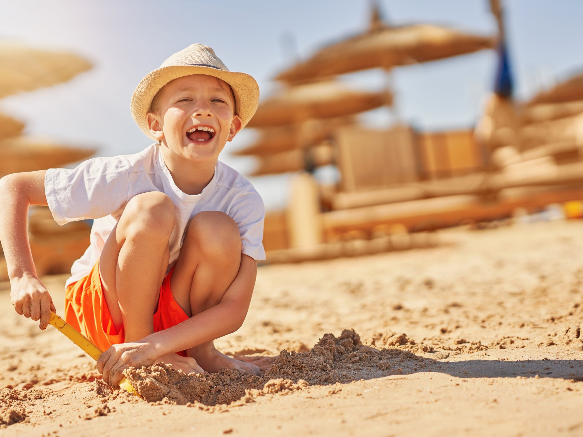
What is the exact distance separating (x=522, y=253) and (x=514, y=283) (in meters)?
1.23

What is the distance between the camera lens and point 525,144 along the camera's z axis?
768 centimetres

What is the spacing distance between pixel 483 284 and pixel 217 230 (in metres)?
2.05

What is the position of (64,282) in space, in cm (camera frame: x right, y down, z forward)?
(-232, 65, 550)

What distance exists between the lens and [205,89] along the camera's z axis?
5.54ft

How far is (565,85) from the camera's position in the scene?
376 inches

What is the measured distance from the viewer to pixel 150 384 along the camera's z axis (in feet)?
4.45

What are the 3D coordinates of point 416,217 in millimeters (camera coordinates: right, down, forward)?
(1536, -13, 6638)

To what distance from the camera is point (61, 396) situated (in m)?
1.58

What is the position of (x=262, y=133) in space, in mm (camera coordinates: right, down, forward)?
(-912, -2645, 16872)

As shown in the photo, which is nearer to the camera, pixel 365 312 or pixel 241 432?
pixel 241 432

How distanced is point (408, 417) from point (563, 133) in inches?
421

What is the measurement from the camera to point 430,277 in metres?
3.56

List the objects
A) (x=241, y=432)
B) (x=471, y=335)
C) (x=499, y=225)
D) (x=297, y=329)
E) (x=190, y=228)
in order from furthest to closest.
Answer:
(x=499, y=225) > (x=297, y=329) > (x=471, y=335) > (x=190, y=228) > (x=241, y=432)

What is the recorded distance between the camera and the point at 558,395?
3.86 feet

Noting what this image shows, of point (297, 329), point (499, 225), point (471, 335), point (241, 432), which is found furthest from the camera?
point (499, 225)

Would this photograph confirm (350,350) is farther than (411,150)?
No

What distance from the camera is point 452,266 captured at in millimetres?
3902

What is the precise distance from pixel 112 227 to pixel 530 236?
4.50m

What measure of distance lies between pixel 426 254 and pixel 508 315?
2742 mm

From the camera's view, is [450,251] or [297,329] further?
[450,251]

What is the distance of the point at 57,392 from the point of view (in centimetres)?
166

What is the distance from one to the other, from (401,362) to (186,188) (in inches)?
33.9
